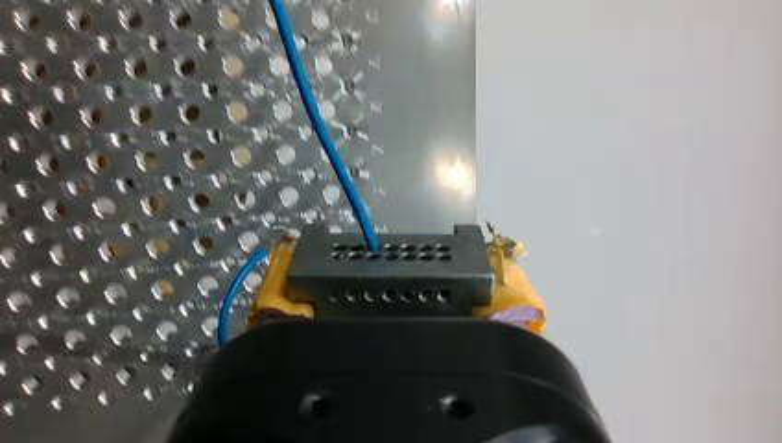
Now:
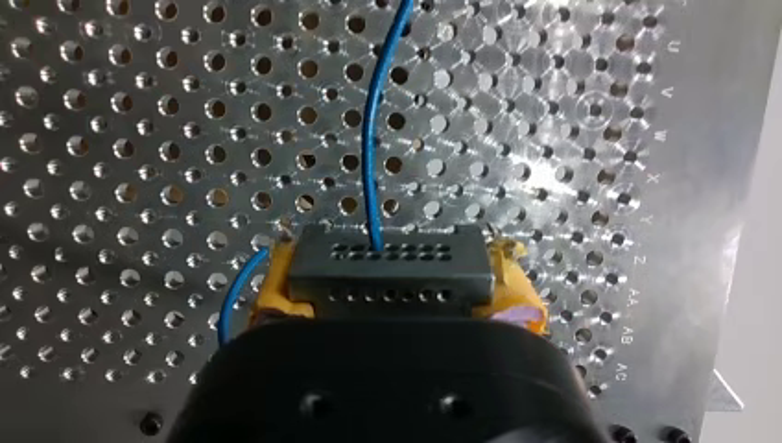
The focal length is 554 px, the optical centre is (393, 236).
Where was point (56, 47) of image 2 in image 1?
out of view
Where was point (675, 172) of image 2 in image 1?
[406, 142]
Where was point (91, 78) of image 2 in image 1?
out of view
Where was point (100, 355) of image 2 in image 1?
out of view
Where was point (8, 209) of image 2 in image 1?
out of view
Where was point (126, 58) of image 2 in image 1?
out of view
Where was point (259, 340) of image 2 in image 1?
on the gripper
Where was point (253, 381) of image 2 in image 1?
on the gripper
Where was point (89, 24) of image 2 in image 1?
out of view
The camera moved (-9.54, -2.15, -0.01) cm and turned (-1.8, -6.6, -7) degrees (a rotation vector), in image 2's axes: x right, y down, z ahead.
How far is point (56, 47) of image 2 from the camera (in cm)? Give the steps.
In image 1: out of view, so can't triangulate
Depth by eye ≈ 24.0 cm
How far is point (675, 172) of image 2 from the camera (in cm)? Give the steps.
In image 1: (406, 142)
Lens distortion: small
Corrected for the turn = (406, 142) rotated by (1.8, 6.6, 7) degrees = (483, 129)
Disparity in x = 483 - 675 = -192 px
Pixels from centre = 483 - 393 = 90 px
Depth = (focal length · move right - pixels from centre · move ahead) / disparity = (554 · (-9.54) - 90 · (-0.01)) / (-192) = (-5285.16 - (-0.9)) / (-192) = -5284.26 / (-192) = 27.5 cm
